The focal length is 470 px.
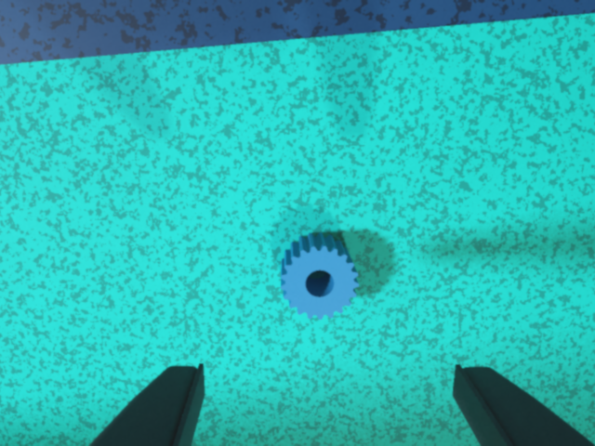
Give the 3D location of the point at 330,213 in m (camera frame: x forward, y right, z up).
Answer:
(0.179, 0.013, 0.004)

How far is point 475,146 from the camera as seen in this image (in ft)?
0.572

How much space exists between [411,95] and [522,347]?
11.2 centimetres

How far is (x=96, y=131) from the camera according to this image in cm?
16.9

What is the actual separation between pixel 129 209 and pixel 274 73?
0.074m

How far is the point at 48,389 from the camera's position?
0.633ft

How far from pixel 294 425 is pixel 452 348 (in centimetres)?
7.3

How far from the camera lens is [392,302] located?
0.188 meters

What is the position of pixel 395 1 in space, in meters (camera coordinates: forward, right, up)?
(0.163, 0.034, 0.076)

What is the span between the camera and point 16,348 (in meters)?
0.188

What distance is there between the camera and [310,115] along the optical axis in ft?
0.557

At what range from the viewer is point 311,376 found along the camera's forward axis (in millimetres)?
195

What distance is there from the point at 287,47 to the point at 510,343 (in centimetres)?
14.5

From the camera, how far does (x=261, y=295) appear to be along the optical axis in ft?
0.609
